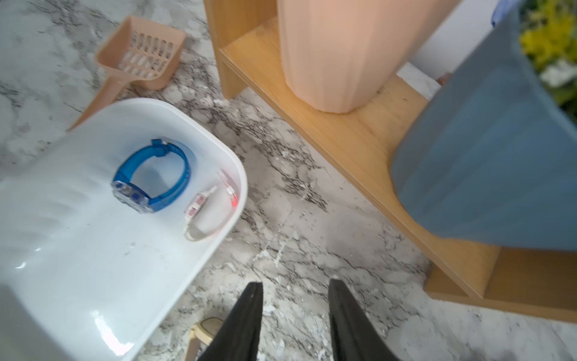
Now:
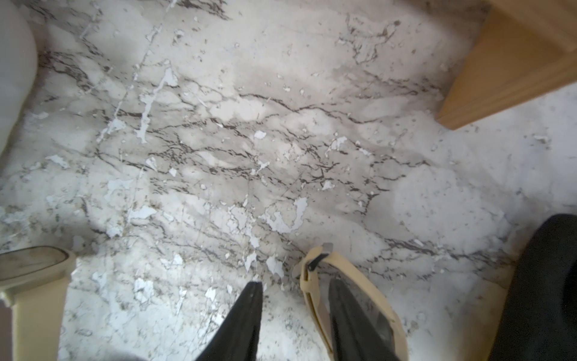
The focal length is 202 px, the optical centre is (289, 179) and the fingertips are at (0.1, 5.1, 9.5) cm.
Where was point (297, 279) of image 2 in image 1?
out of view
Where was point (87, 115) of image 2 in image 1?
[251, 244]
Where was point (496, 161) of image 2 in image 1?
[454, 322]
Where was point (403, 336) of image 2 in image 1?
out of view
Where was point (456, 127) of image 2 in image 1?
[433, 298]
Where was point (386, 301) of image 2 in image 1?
out of view
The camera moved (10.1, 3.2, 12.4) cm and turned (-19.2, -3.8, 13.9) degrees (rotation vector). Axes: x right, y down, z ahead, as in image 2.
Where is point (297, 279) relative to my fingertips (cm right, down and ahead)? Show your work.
Same point in image 1: out of view, so can't triangulate
Depth by eye ≈ 12.0 cm
Right of the camera ≈ 0.5 cm
Down from the camera ≈ 5.6 cm
From the fingertips = (right, down, depth) - fingertips = (0.5, 5.6, 12.0) - (0.1, 5.1, 9.5) = (0.4, 0.5, 2.5) cm
Would the fingertips close on that exact spot? no
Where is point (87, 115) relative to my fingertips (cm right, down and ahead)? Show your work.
Same point in image 1: (251, 244)
Lens distortion: small
Corrected for the turn = (251, 244) rotated by (19.2, 3.8, -13.9) degrees = (274, 180)
Parallax in x = 274 - 87 = 187 px
Pixels from centre = 274 - 289 = -15 px
Depth = (focal length · move right - pixels from centre · move ahead) / parallax = (202 · 10.1 - (-15) · 12.4) / 187 = (2040.2 - (-186)) / 187 = 2226.2 / 187 = 11.9 cm
Right of the camera ≈ -11.9 cm
Down from the camera ≈ -3.5 cm
From the fingertips = (right, down, depth) - fingertips = (-11.9, -3.5, 11.9) - (0.1, 5.1, 9.5) = (-12.0, -8.6, 2.4) cm
Would the fingertips close on that exact spot? no
